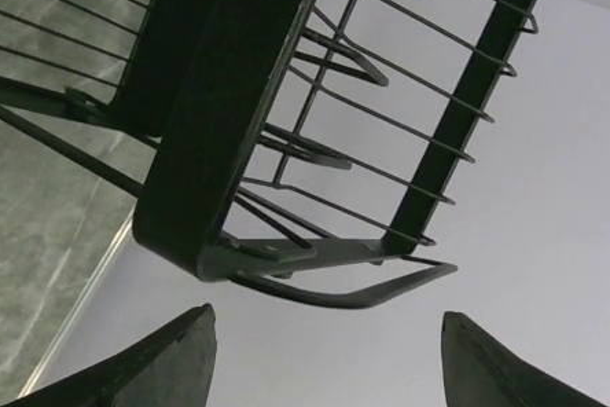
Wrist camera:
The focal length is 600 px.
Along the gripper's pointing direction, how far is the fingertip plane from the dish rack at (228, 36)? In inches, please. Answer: 0.9 inches
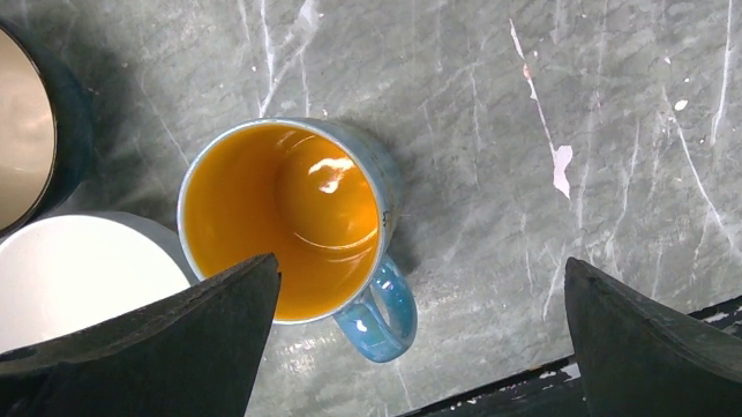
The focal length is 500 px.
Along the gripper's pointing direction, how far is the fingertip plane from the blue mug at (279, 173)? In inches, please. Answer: 4.9 inches
